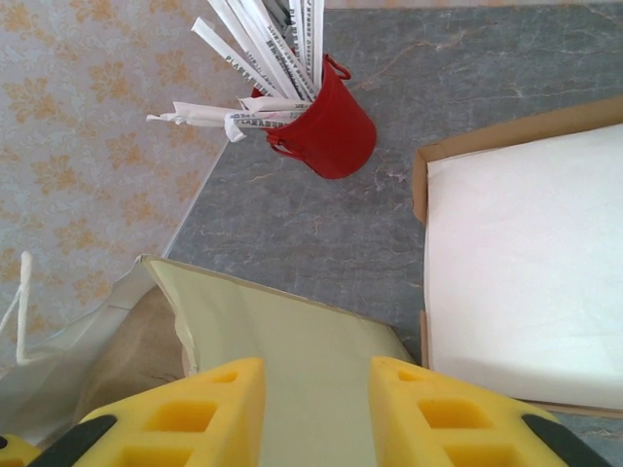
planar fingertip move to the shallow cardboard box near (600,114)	0.212 m right / 0.027 m up
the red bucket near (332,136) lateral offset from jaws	0.017 m right
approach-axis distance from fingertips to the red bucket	0.319 m
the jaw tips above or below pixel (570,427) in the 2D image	above
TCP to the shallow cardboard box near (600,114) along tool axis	0.222 m
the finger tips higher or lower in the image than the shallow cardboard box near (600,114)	lower
